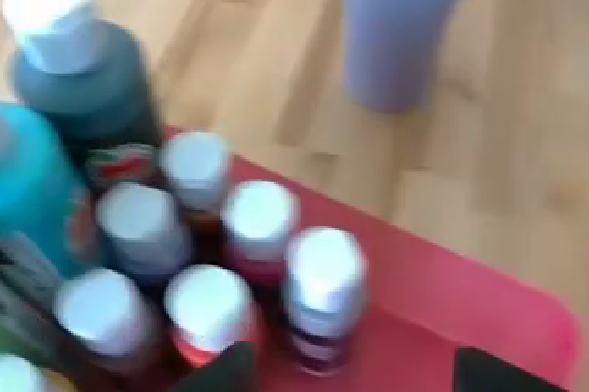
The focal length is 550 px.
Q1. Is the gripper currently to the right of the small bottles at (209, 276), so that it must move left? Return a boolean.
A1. True

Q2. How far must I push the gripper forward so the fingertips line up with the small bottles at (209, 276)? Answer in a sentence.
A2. The remaining forward travel before the fingers are even with the small bottles at (209, 276) is 4 in.

